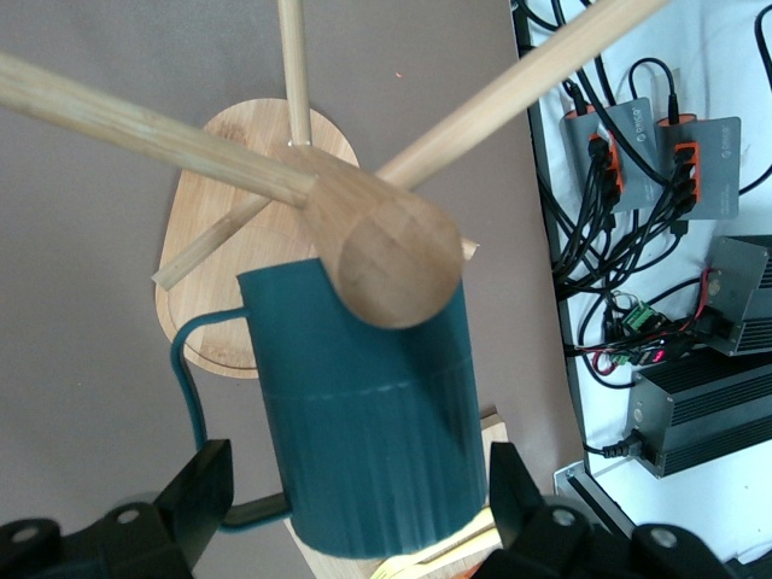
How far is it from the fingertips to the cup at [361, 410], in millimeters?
40 millimeters
